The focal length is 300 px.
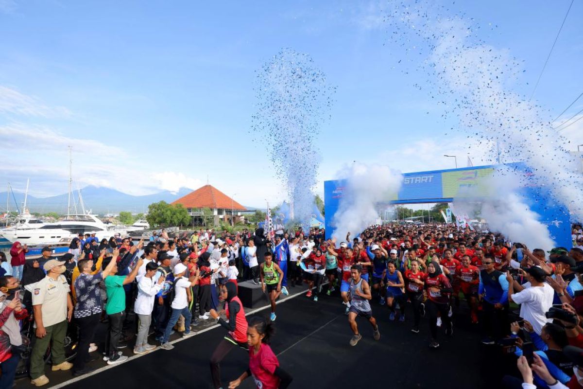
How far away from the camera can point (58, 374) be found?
16.8ft

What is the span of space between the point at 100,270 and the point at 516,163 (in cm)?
1624

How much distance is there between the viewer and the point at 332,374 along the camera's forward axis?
16.6 feet

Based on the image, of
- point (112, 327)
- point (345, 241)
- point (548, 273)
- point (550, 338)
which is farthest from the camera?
point (345, 241)

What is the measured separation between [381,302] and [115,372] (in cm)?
697

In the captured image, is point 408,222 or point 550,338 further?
point 408,222

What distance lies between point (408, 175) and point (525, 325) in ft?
54.1

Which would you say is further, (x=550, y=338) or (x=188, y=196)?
(x=188, y=196)

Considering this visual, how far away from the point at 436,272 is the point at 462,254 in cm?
324

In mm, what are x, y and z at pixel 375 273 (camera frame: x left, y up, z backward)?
(-2542, -2394, -9164)

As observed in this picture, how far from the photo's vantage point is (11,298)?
4.64 metres

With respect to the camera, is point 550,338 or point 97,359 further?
point 97,359

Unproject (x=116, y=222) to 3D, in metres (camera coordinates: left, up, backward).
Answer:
(44.18, -7.19, -76.44)

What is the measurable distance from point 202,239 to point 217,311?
5.63 m

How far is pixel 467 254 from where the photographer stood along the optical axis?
8.25 metres

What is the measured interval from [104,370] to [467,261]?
8.07 metres

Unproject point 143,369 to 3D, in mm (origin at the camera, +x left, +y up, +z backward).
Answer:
(2553, -3022, -5215)

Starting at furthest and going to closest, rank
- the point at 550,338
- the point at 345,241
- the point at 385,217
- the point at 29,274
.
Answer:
the point at 385,217 > the point at 345,241 > the point at 29,274 > the point at 550,338

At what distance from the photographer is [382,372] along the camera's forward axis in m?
5.12

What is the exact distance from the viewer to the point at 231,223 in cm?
5766

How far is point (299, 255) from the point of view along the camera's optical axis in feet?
37.9

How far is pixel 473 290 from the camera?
743 centimetres

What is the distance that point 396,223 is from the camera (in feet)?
202
